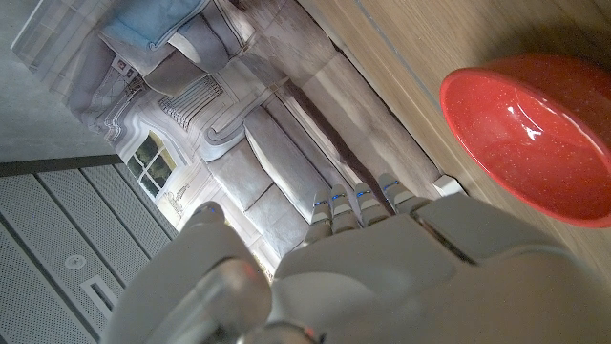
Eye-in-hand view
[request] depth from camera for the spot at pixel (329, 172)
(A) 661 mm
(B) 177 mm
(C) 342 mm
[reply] A
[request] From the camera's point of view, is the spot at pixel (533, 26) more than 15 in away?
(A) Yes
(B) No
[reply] B
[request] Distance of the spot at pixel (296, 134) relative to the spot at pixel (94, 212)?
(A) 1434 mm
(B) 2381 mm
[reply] A
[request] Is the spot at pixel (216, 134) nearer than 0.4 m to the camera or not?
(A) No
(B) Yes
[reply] A
